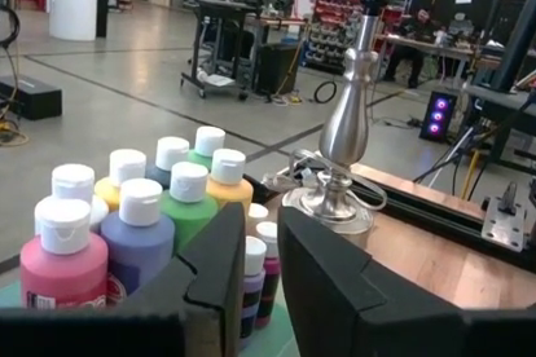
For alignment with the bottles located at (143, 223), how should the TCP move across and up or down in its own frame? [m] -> 0.063 metres left / 0.083 metres down
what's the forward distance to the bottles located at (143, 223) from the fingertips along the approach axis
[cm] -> 14.3 centimetres
